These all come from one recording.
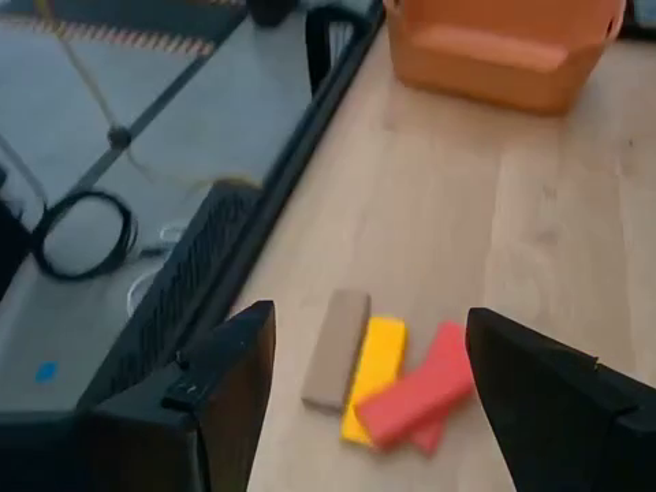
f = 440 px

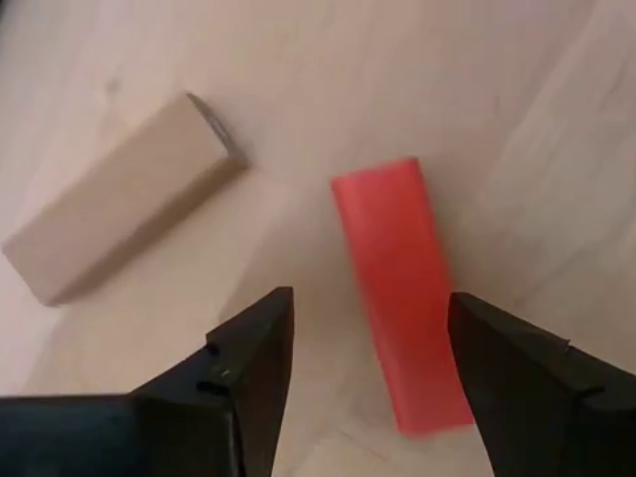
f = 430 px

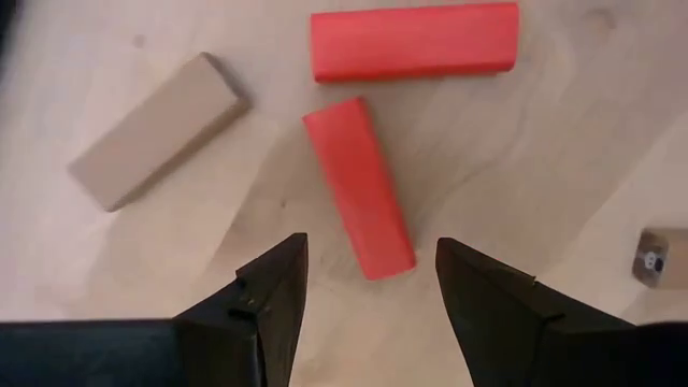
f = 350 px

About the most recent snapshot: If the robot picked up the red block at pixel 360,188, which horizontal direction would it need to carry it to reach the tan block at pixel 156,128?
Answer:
left
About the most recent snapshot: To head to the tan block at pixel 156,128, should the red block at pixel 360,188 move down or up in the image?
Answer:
up
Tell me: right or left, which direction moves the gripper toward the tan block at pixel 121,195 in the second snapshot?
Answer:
left
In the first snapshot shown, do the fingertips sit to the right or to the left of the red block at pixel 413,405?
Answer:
left
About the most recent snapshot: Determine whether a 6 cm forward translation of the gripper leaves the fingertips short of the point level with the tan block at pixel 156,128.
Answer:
No
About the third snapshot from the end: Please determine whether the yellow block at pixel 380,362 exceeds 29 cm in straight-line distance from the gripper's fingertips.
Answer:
No
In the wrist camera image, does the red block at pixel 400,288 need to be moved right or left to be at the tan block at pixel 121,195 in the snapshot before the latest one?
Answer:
left
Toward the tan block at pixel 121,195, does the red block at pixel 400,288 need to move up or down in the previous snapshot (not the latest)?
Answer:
up
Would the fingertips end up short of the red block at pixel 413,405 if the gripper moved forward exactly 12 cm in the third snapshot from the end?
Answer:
No
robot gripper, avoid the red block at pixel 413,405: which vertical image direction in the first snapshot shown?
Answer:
up
